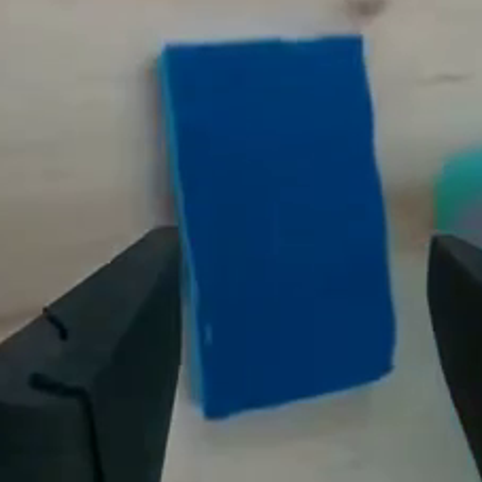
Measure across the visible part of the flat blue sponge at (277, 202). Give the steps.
Actual size ≈ 10.7 cm
Endpoints: (258, 40), (301, 399)
Apparent size = √((301 - 258)² + (399 - 40)²) = 362 px
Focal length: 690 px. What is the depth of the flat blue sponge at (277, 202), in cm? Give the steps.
Distance from the camera = focal length × actual size / apparent size = 690 × 10.7 / 362 = 20.4 cm
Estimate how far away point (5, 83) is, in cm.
18.4
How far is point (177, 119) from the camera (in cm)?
19.4
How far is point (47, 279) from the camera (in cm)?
18.5
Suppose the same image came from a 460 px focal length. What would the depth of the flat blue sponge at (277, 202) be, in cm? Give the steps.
Distance from the camera = focal length × actual size / apparent size = 460 × 10.7 / 362 = 13.6 cm
